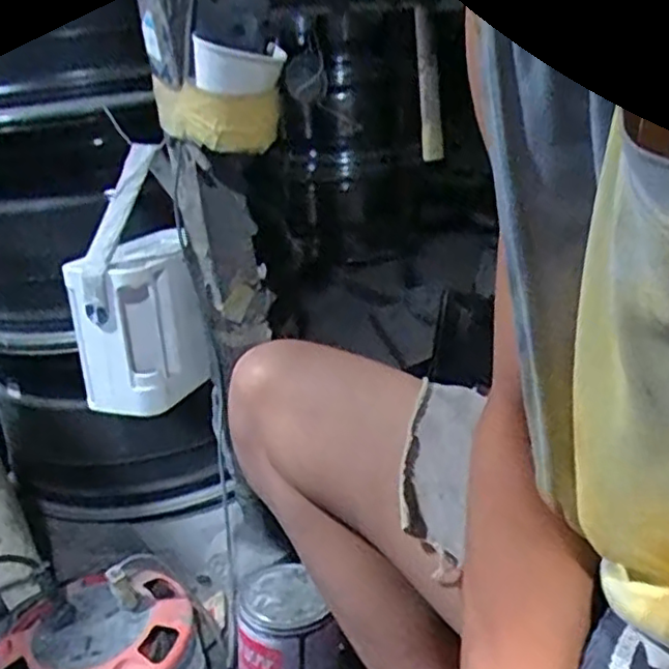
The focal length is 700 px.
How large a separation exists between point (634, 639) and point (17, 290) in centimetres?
77.4

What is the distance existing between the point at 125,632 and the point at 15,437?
0.44 m

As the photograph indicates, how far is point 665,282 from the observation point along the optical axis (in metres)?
0.21

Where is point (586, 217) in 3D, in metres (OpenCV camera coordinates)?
(0.105, -0.049, 0.290)

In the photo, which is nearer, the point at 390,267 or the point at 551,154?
the point at 551,154

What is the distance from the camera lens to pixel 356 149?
1.71 metres

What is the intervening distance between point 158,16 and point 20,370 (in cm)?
50.7

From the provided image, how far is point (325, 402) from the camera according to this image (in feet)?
1.66

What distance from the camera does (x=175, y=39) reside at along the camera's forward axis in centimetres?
62.1

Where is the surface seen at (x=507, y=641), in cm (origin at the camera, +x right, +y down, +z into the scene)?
(8.5, 15.0, 34.0)

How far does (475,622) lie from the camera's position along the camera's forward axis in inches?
14.05

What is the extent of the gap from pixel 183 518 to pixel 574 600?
0.74 meters

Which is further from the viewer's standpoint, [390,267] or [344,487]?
[390,267]

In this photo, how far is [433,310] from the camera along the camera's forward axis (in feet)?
4.81

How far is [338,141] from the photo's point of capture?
169.2 centimetres

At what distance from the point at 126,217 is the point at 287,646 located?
44.3cm

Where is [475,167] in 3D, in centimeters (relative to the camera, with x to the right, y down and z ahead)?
(37.7, -44.6, 185.4)

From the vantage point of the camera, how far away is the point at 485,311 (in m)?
0.86

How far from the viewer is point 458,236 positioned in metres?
1.80

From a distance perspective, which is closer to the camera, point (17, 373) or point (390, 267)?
point (17, 373)

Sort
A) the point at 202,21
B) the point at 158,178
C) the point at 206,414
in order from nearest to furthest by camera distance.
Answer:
1. the point at 202,21
2. the point at 158,178
3. the point at 206,414

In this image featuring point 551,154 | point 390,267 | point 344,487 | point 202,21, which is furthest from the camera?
point 390,267

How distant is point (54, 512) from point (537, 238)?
921mm
